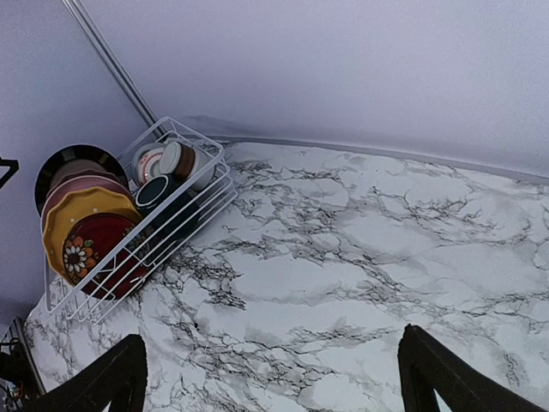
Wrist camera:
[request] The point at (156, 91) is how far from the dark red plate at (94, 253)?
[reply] Roughly 49.3 cm.
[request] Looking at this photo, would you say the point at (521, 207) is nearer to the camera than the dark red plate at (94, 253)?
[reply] Yes.
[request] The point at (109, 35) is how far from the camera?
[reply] Roughly 63.6 cm.
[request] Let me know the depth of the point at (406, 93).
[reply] Roughly 38.9 cm.
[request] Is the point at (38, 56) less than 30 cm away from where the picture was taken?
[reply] No.
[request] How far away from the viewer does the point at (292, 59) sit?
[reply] Roughly 45.2 cm.
